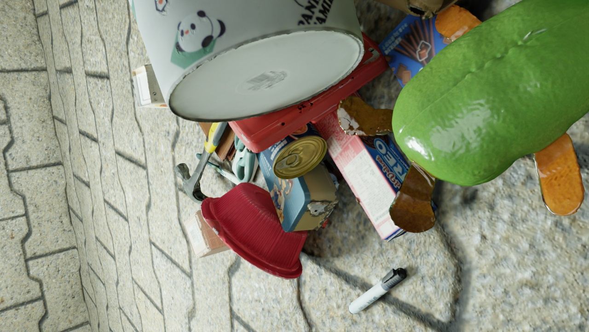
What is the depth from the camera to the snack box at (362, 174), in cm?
53.0
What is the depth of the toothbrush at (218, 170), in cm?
87.6
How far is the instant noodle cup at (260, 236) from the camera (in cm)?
66.4
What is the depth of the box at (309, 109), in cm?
52.1
